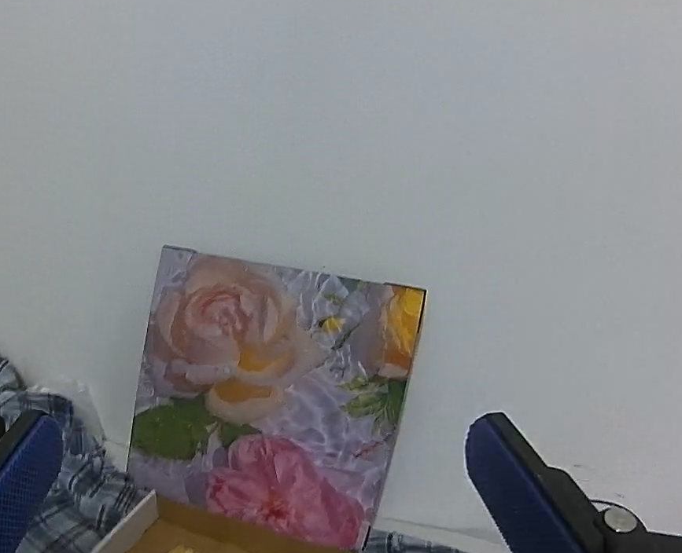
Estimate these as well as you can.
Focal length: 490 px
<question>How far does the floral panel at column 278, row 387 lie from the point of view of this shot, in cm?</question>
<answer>49.2 centimeters.</answer>
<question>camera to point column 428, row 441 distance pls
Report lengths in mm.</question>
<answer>526 millimeters.</answer>
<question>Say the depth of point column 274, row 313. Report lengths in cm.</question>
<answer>49.9 centimeters.</answer>
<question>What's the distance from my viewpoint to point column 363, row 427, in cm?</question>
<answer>47.3 centimeters.</answer>
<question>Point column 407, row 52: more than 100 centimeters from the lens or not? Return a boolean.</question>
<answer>False</answer>
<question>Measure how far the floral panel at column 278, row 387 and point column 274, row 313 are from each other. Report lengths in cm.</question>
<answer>7.7 centimeters.</answer>
